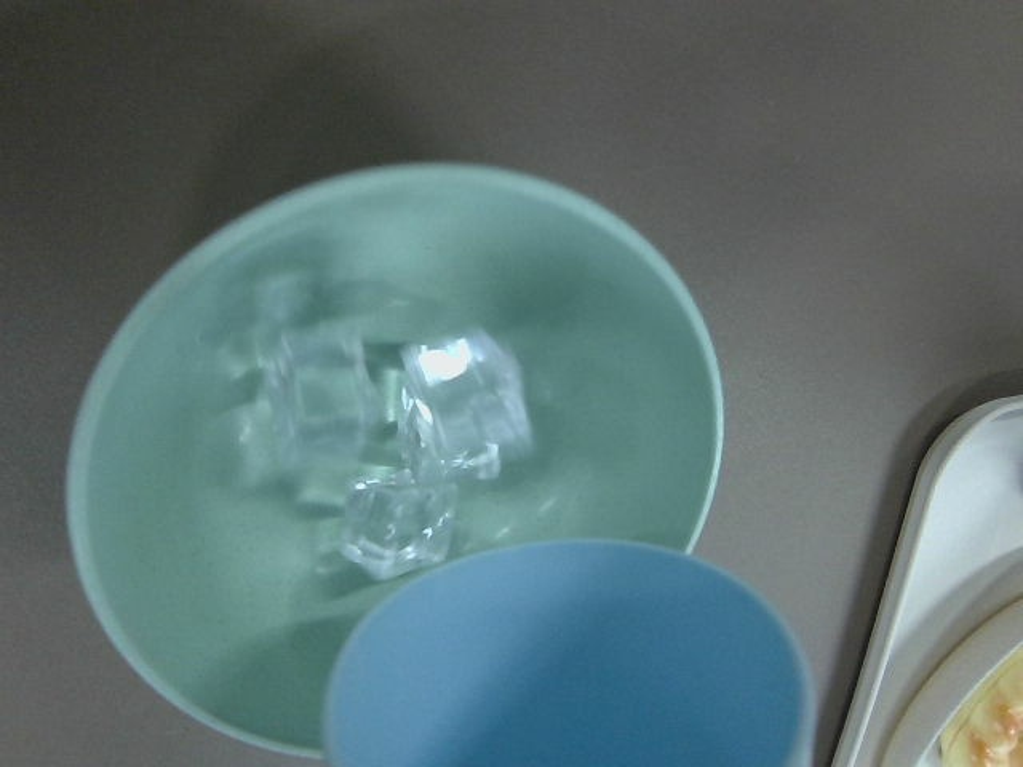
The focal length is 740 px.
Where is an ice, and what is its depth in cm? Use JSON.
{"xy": [395, 518], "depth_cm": 21.1}
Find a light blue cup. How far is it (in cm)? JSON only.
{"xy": [569, 654], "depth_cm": 16.8}
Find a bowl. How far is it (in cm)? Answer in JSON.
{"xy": [194, 536], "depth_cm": 16.7}
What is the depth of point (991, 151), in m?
0.253
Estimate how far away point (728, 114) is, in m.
0.210
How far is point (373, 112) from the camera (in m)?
0.175
